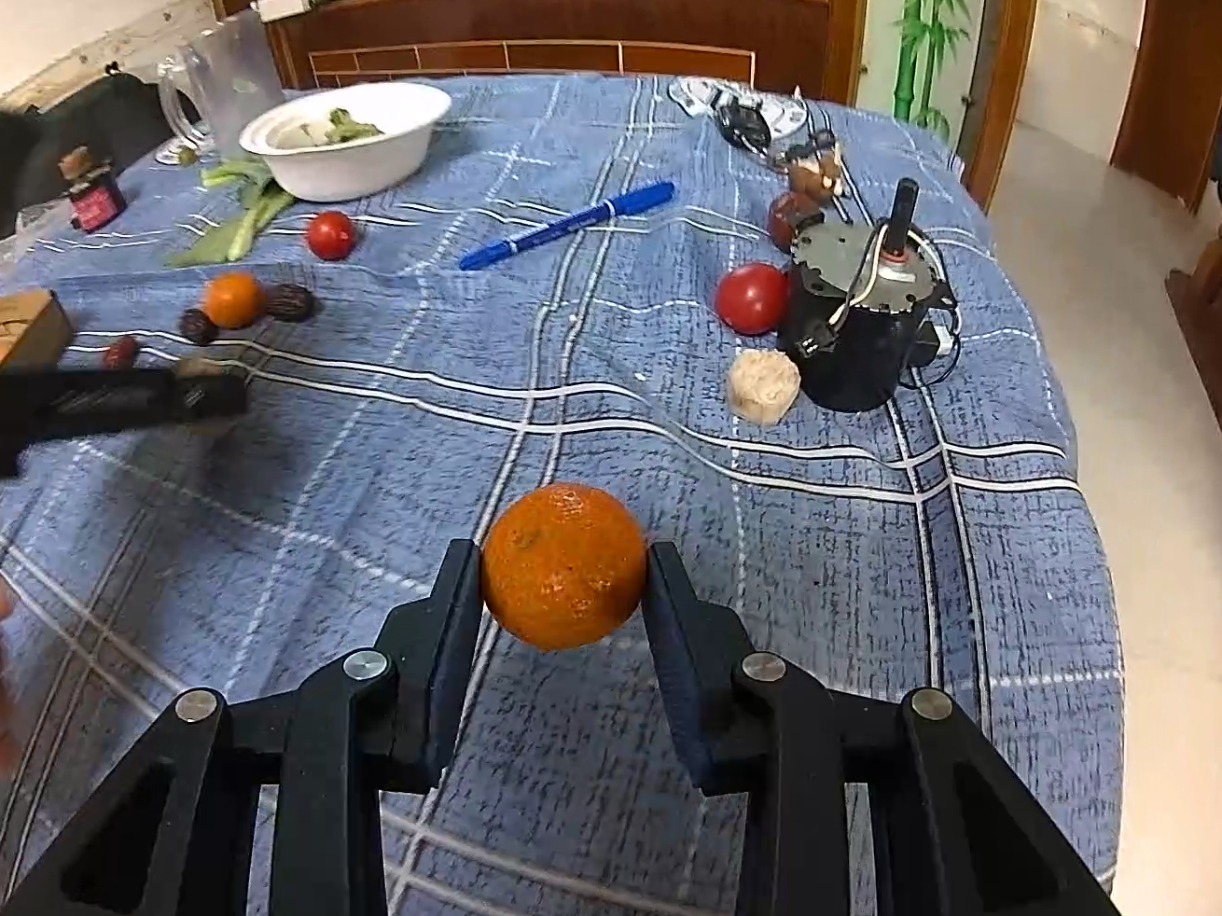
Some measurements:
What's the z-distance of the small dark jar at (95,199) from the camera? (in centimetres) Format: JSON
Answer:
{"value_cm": 42.1}
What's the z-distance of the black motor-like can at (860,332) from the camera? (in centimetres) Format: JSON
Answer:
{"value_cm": 17.6}
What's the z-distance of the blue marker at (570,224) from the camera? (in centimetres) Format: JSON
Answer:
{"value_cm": 30.4}
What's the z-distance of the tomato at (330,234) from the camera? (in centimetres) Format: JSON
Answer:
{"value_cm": 30.3}
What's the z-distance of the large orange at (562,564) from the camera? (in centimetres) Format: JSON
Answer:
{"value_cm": 10.6}
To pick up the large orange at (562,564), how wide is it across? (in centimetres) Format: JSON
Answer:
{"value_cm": 3.3}
